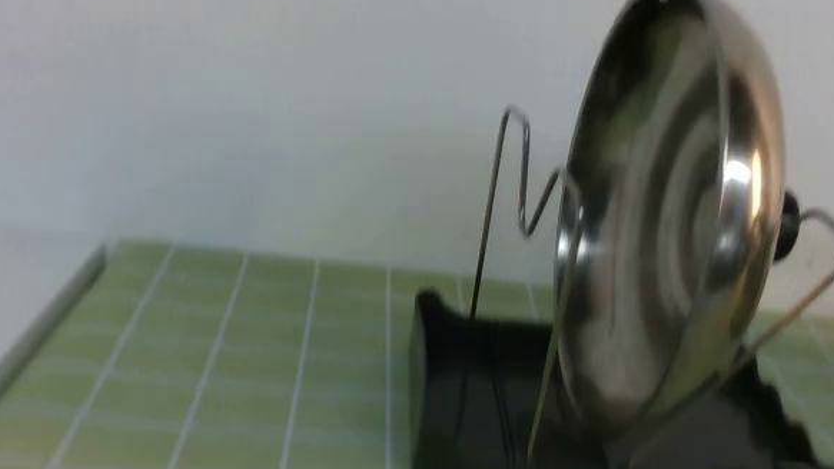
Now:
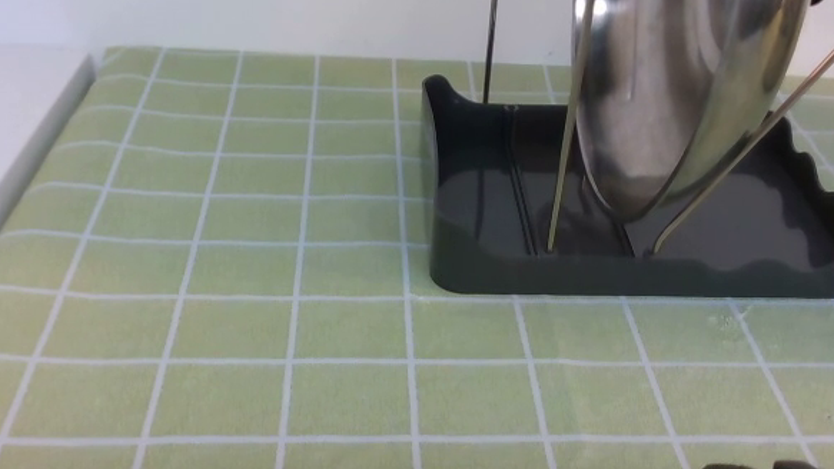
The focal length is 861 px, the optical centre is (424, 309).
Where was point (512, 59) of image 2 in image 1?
[499, 275]
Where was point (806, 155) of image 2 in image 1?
[771, 389]
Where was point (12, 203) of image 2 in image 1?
[12, 379]
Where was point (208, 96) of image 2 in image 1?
[212, 292]
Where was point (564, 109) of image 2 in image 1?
[547, 331]
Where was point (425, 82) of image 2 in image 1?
[418, 295]
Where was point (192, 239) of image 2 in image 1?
[183, 425]
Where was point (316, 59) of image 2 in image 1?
[317, 263]
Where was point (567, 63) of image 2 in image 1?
[549, 287]
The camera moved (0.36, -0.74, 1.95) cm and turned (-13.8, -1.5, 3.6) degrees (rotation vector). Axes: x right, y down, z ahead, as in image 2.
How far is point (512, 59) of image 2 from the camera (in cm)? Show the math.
Same point in image 1: (499, 275)
Lens distortion: small
Without the rotation = (499, 275) rotated by (13.8, 1.5, -3.6) degrees = (516, 55)
Parallax in x = 516 − 512 = 4 px, too small to triangulate
Estimated depth ≈ 59.2 cm
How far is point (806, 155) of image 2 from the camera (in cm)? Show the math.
Same point in image 1: (771, 389)
Lens distortion: small
Without the rotation = (771, 389) rotated by (13.8, 1.5, -3.6) degrees = (799, 157)
Parallax in x = 799 − 806 = -7 px, too small to triangulate
Estimated depth ≈ 47.9 cm
